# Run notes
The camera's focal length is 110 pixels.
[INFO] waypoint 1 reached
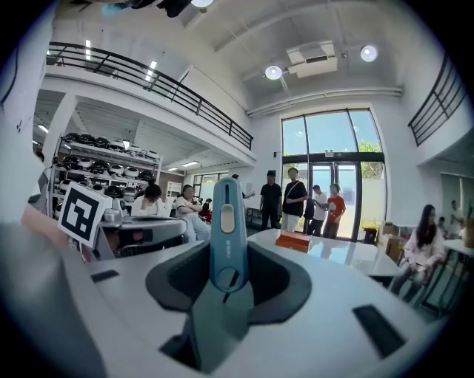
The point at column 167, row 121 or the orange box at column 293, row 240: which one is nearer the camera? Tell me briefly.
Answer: Pretty sure it's the orange box at column 293, row 240.
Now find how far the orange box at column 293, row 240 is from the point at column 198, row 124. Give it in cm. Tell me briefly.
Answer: Straight line: 283 cm.
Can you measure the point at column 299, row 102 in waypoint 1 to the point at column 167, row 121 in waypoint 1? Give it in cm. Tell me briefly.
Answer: It's about 411 cm.
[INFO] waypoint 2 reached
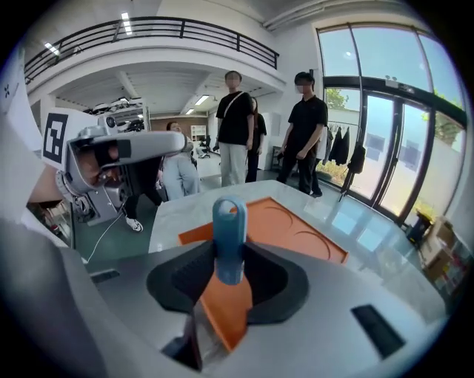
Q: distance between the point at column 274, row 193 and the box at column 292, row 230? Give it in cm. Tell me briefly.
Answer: The distance is about 30 cm.
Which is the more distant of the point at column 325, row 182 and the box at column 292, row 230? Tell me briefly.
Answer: That would be the point at column 325, row 182.
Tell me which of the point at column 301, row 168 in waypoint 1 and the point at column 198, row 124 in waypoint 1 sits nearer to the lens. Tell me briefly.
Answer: The point at column 198, row 124 in waypoint 1 is nearer the lens.
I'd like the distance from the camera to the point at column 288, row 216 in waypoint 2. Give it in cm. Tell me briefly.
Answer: It's roughly 25 cm from the lens.
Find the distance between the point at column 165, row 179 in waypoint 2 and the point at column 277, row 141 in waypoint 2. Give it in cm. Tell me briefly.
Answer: It's about 298 cm.
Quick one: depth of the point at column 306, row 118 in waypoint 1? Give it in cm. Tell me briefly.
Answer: The camera is 327 cm from the point at column 306, row 118 in waypoint 1.
